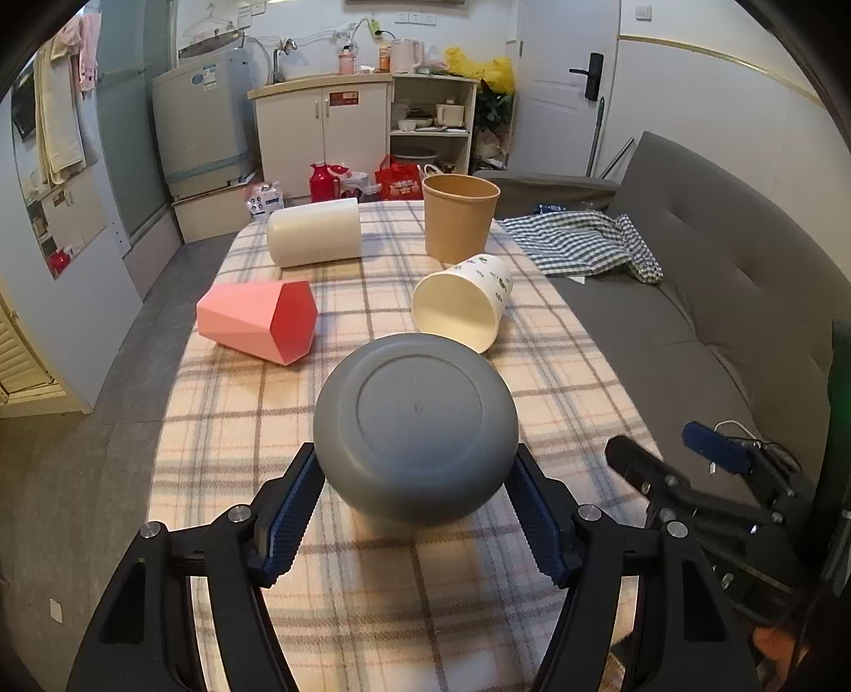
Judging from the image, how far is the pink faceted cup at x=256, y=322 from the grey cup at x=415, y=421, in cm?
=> 16.5 cm
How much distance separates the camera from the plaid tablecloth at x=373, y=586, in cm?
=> 15.0 cm
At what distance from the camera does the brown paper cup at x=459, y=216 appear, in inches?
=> 12.4 in
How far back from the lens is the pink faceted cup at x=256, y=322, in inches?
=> 8.3 in
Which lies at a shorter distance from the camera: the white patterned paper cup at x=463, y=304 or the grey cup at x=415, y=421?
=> the grey cup
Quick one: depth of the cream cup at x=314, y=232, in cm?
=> 31.2 cm
